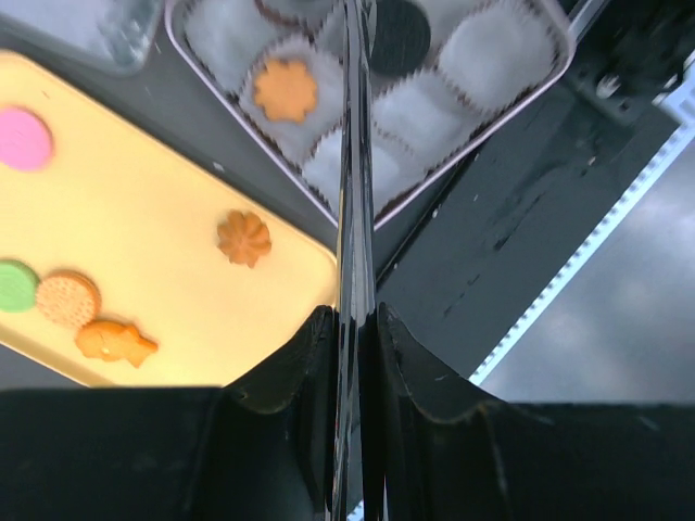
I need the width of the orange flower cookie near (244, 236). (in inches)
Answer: 1.5 inches
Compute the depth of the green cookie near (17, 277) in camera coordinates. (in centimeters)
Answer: 33.7 centimeters
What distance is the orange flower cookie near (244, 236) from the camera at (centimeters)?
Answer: 32.7 centimeters
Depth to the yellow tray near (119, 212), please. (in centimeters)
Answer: 32.9 centimeters
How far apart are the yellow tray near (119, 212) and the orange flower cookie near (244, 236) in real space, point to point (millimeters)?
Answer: 101 millimeters
